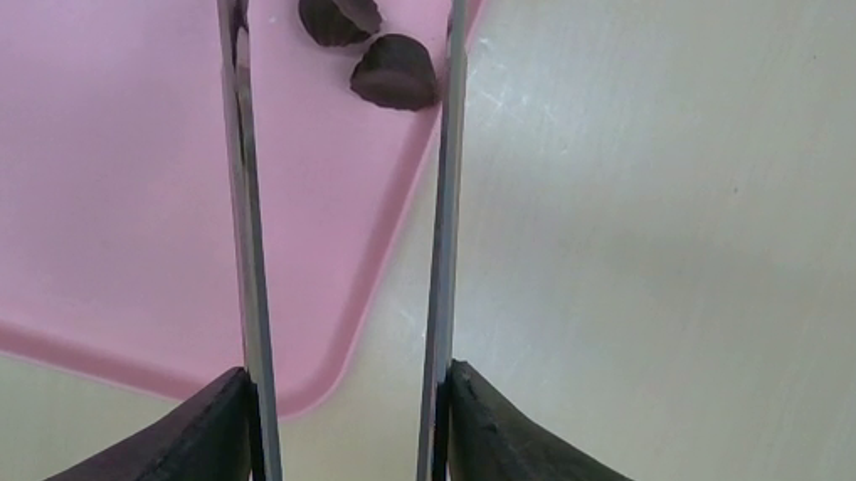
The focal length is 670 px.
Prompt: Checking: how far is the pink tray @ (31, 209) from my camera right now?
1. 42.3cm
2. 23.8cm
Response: 2

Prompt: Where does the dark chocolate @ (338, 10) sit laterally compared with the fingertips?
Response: Left 0.5cm

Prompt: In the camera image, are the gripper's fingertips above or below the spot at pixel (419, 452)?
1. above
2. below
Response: 1

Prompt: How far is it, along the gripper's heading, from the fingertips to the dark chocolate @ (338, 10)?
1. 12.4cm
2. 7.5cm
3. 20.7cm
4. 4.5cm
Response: 1

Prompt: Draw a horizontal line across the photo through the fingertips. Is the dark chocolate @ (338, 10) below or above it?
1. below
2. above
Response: 2

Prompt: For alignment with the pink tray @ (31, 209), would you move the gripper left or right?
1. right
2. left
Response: 2

